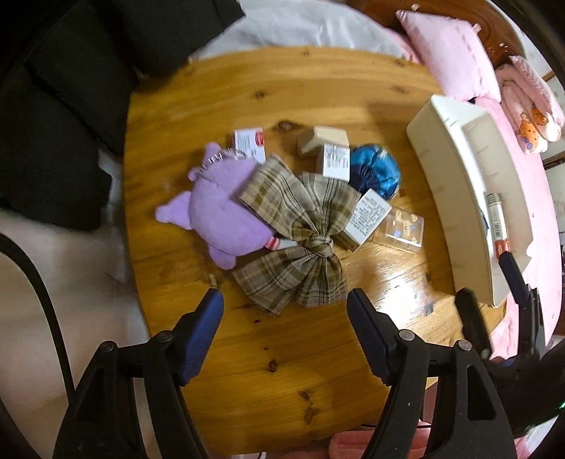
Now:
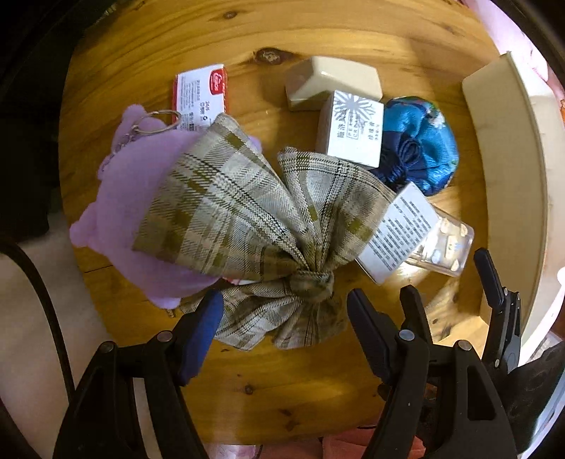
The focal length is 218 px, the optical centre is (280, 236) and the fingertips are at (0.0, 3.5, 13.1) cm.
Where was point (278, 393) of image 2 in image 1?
[299, 370]
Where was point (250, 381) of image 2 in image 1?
[275, 355]
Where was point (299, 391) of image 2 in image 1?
[318, 366]
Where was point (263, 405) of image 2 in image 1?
[285, 385]
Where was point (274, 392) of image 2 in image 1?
[295, 369]
